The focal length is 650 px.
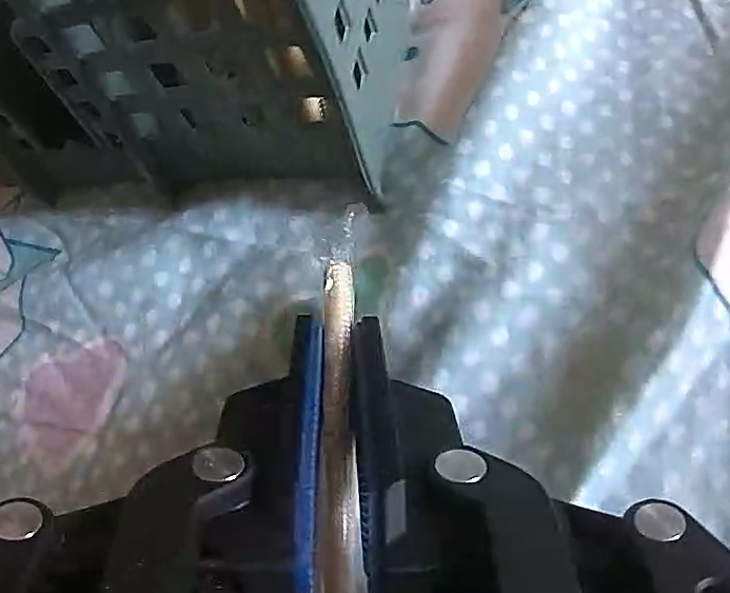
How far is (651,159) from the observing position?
129 millimetres

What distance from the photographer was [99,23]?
113mm

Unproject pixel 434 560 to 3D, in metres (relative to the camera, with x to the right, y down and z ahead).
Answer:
(0.008, 0.032, 0.073)

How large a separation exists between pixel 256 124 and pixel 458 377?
0.069 meters

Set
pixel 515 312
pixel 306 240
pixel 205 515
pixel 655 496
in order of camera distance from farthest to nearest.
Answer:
pixel 306 240 → pixel 515 312 → pixel 655 496 → pixel 205 515

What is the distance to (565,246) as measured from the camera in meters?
0.128

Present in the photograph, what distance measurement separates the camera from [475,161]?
0.458 ft

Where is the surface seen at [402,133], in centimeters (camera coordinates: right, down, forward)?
(0.9, -3.9, 15.3)

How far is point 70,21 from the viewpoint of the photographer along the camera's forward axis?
113 millimetres

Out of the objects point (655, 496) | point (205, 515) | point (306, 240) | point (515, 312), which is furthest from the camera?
point (306, 240)

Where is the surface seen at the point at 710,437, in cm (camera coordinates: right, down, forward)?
(6.2, 2.8, 10.3)

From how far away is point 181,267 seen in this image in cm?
15.4

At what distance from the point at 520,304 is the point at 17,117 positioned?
13.5 cm

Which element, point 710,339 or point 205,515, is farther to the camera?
point 710,339

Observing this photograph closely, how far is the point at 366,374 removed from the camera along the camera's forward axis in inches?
4.08

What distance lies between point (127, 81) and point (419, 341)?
0.275 ft

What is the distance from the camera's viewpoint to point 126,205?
6.59 inches

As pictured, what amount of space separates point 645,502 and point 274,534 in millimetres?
47

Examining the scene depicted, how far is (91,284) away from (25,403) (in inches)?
1.45

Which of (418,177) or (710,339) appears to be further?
(418,177)

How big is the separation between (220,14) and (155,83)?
0.030m

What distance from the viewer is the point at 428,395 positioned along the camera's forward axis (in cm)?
10.0
